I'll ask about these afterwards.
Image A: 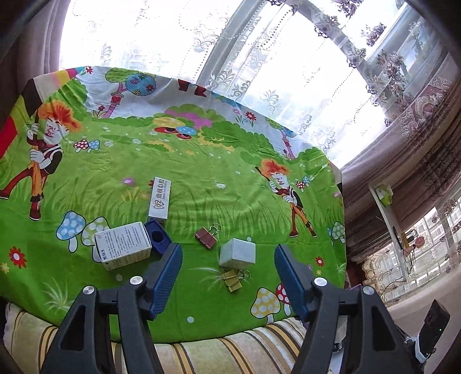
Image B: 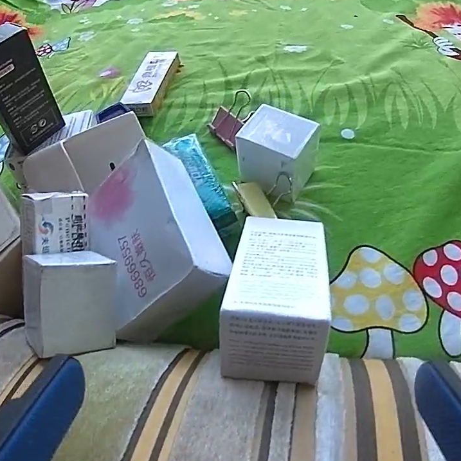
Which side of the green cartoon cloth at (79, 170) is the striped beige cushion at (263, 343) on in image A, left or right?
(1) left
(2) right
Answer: 2
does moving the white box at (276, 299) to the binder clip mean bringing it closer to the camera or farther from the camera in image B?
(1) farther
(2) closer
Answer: 1
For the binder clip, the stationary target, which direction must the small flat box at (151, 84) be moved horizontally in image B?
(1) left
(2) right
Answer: 2
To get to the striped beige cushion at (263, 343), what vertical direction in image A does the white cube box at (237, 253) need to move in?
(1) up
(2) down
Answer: 2
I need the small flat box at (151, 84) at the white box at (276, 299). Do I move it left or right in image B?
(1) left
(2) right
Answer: 2
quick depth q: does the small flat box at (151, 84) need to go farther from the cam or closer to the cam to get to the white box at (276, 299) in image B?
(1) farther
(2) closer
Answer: 2
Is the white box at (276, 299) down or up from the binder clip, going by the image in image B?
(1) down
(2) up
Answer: 1
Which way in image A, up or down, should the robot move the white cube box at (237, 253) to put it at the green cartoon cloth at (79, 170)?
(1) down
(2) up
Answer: 2
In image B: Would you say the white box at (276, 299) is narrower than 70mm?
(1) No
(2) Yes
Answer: 2
